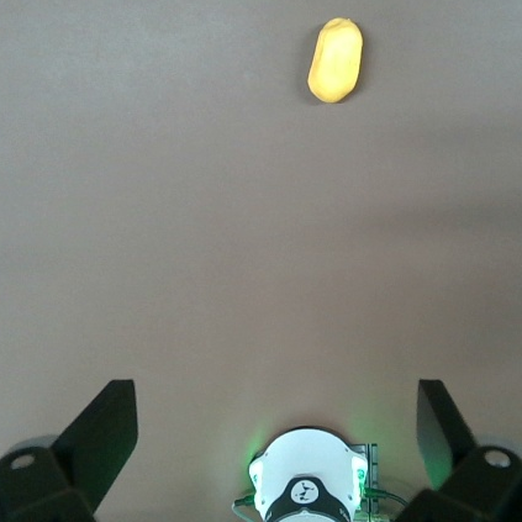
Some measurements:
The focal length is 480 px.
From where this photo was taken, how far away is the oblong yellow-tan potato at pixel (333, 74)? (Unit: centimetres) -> 53.3 centimeters from the camera.
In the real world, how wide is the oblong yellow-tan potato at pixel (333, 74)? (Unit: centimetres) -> Close to 5.2 centimeters.
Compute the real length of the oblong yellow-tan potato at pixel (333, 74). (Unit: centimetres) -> Approximately 9.1 centimeters.
